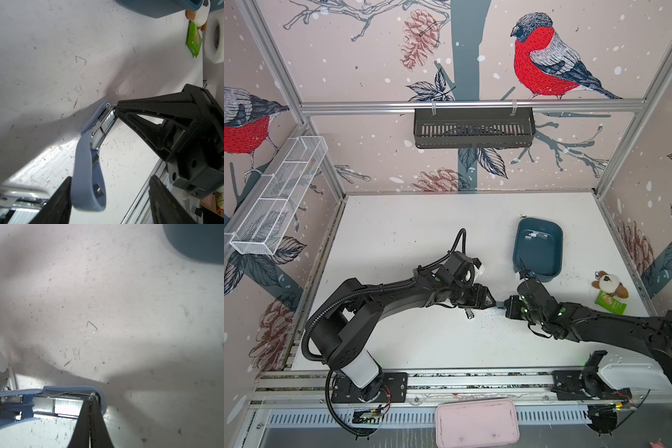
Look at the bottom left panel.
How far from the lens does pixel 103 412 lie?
109 millimetres

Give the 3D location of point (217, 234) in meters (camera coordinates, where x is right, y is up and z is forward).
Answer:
(0.066, 0.062, 0.094)

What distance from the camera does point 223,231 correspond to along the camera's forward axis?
93 millimetres

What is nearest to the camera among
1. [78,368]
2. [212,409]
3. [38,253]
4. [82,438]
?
[82,438]

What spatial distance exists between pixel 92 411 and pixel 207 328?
0.296ft

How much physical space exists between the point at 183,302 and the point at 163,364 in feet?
0.143

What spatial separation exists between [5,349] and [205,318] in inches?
8.59

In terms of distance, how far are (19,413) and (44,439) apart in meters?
0.054

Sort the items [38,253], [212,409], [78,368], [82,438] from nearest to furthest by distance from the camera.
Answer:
[82,438] < [212,409] < [78,368] < [38,253]

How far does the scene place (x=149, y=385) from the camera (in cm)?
10.2

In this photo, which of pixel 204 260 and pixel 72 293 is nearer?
pixel 204 260

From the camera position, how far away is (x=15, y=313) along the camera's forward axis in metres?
0.152

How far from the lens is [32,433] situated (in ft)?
0.429

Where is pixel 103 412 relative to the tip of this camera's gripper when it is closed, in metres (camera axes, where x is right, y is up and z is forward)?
(0.010, -0.012, 0.016)

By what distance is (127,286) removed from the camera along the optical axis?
11.1cm

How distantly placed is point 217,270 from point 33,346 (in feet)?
0.573

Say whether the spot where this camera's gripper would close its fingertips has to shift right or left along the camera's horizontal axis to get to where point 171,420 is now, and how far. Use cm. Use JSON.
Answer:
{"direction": "right", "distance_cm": 5.8}

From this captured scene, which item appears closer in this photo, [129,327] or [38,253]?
[129,327]

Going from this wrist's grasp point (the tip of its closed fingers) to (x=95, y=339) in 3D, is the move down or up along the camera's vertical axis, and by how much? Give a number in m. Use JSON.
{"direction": "up", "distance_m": 0.046}

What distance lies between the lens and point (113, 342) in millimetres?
111

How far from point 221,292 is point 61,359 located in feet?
0.441

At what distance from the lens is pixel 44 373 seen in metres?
0.131

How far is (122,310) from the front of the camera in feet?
0.363

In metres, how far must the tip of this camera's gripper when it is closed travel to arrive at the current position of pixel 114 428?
0.032

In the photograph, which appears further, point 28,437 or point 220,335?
point 28,437

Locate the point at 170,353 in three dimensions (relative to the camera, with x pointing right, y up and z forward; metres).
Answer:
(0.040, -0.012, 0.099)

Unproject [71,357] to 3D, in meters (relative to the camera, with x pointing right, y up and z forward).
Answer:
(-0.042, -0.020, 0.122)
